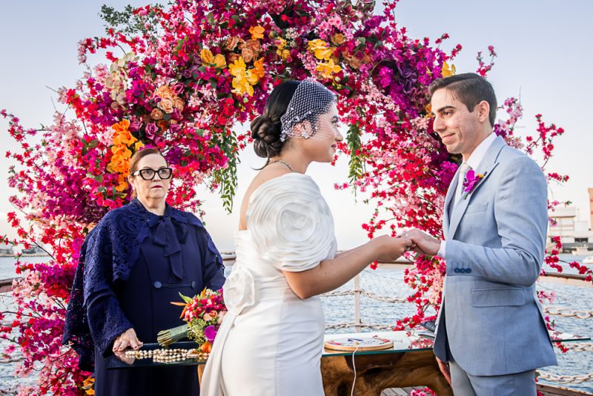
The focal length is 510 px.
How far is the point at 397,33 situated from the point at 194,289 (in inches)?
90.8

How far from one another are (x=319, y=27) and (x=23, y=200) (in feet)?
8.40

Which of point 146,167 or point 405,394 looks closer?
point 146,167

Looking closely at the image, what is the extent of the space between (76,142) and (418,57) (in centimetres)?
247

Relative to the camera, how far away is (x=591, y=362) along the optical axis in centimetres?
849

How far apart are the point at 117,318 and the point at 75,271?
0.71 metres

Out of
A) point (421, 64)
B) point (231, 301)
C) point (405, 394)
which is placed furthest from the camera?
point (405, 394)

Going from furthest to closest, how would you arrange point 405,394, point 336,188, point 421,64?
point 405,394
point 336,188
point 421,64

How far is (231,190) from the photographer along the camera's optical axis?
509 cm

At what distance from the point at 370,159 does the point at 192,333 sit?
2115 millimetres

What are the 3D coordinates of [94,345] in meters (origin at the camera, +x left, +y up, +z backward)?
(1.19, -0.87, -3.02)

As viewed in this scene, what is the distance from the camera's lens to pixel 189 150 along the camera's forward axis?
385cm

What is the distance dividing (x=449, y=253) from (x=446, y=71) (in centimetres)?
200

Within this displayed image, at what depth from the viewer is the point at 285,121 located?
1988 mm

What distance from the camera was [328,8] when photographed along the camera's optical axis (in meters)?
3.81

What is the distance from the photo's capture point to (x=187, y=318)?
2.61 meters

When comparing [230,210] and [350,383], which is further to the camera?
[230,210]

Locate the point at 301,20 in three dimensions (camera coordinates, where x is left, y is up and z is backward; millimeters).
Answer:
(-37, 1354, -3910)

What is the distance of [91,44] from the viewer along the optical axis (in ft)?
12.4

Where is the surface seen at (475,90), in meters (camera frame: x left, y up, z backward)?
(-0.80, 0.48, -2.28)

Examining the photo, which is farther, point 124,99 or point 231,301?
point 124,99

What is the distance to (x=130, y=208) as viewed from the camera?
3227 mm

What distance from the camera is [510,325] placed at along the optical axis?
200 centimetres
